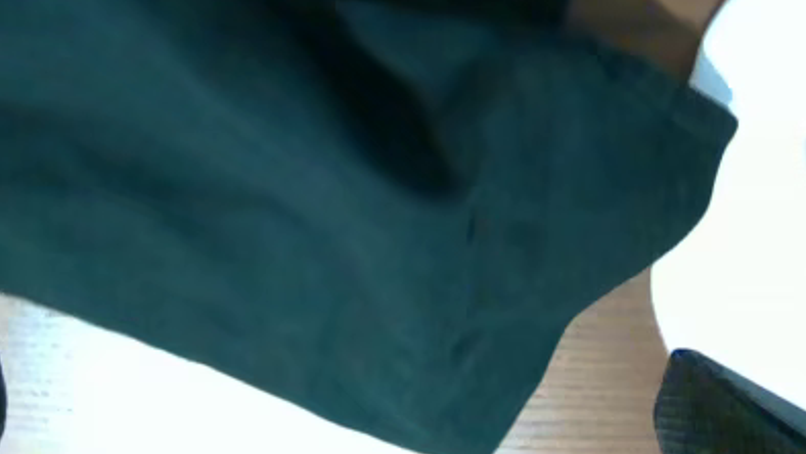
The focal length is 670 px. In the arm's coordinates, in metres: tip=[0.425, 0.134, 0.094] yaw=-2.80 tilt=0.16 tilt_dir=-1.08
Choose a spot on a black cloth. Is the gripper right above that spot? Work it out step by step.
Black cloth: at (279, 148)
Going straight down, the gripper lands at: (337, 228)
Error right in the picture ≈ -0.014 m
Error up in the picture ≈ 0.020 m
Picture right, in the arm's axes = (cos(yaw), sin(yaw)) = (cos(-2.80), sin(-2.80)) = (-0.942, -0.335)
Picture up, in the arm's axes = (-sin(yaw), cos(yaw)) = (0.335, -0.942)
Move = error right · picture right + error up · picture up = -0.014 · (-0.942, -0.335) + 0.020 · (0.335, -0.942) = (0.020, -0.014) m
Target = tip + move = (0.425, 0.134) + (0.020, -0.014) = (0.445, 0.120) m
Distance to move = √(0.020² + (-0.014)²) = 0.024 m
Lined up (within 0.02 m)? 0.024 ≥ 0.02, so no
